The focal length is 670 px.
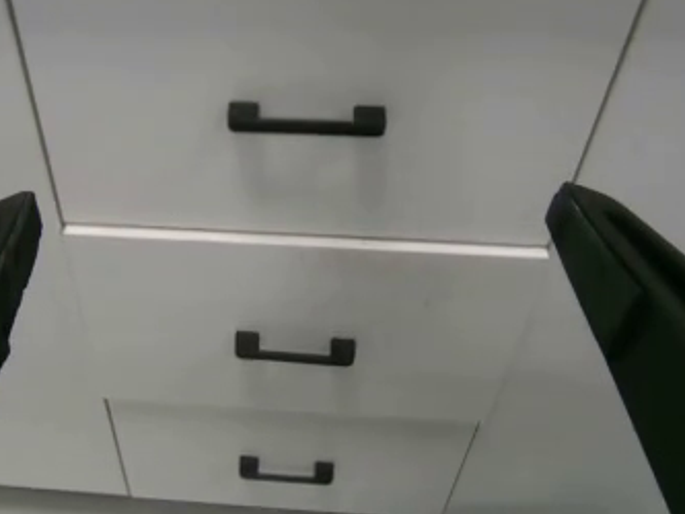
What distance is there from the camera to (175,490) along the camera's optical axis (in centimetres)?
74.6

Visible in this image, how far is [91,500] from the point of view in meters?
0.839

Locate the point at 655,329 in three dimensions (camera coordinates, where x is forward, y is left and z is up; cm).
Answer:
(10.7, -4.6, -1.1)

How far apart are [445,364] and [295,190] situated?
224 millimetres

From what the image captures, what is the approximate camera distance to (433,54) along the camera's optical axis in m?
0.417

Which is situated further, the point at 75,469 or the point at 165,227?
the point at 75,469

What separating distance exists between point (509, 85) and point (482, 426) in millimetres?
361

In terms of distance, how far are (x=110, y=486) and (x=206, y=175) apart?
44.8 centimetres

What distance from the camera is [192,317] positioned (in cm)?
55.3

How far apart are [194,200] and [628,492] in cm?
56.6

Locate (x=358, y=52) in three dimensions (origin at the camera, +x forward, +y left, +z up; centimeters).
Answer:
(41.3, -0.9, 12.4)

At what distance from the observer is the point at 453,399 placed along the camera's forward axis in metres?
0.638

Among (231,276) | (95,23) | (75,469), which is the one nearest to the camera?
(95,23)

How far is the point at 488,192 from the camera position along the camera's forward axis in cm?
48.7

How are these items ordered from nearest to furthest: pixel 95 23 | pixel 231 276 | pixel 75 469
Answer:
pixel 95 23, pixel 231 276, pixel 75 469

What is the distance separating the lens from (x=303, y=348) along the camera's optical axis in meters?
0.582

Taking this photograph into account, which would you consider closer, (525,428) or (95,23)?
(95,23)

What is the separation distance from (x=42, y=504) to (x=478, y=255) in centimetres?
66.1

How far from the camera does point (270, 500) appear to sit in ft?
2.512

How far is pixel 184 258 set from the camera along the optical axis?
0.509m

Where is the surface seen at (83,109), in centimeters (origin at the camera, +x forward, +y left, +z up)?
(42.6, 17.2, 9.7)

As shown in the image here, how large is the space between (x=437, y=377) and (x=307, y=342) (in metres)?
0.123
